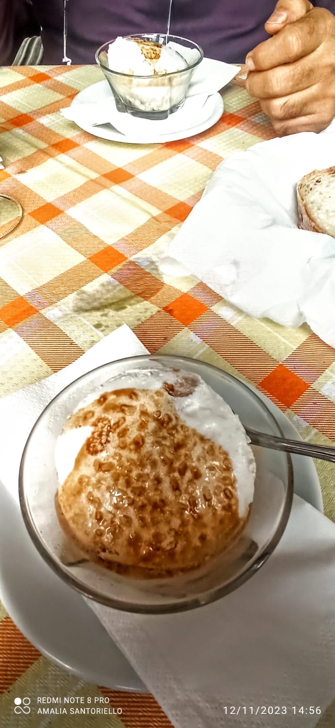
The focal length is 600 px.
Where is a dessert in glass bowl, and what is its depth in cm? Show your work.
Position in the image: (154, 483)
Opposite edges: (21, 477), (291, 492)
Size in the image = sqrt((291 - 21)^2 + (492 - 477)^2) = 270 px
Actual size: about 12.7 cm
Distance = focal length * actual size / size in the image = 600 * 12.7 / 270 = 28.2 cm
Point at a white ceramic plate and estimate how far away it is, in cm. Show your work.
Position in the image: (113, 134)
Opposite edges: (71, 106), (218, 120)
Size in the image = sqrt((218 - 71)^2 + (120 - 106)^2) = 148 px
Actual size: about 15.7 cm
Distance = focal length * actual size / size in the image = 600 * 15.7 / 148 = 63.6 cm
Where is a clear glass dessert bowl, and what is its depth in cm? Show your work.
Position in the image: (180, 582)
Opposite edges: (21, 493), (289, 508)
Size in the image = sqrt((289 - 21)^2 + (508 - 493)^2) = 268 px
Actual size: about 12.1 cm
Distance = focal length * actual size / size in the image = 600 * 12.1 / 268 = 27.1 cm
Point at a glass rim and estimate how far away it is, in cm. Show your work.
Position in the image: (170, 605)
Opposite edges: (24, 522), (291, 502)
Size in the image = sqrt((291 - 24)^2 + (522 - 502)^2) = 268 px
Actual size: about 11.1 cm
Distance = focal length * actual size / size in the image = 600 * 11.1 / 268 = 24.9 cm
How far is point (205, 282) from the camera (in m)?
0.446
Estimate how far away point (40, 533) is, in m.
0.265
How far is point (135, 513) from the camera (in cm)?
27.4
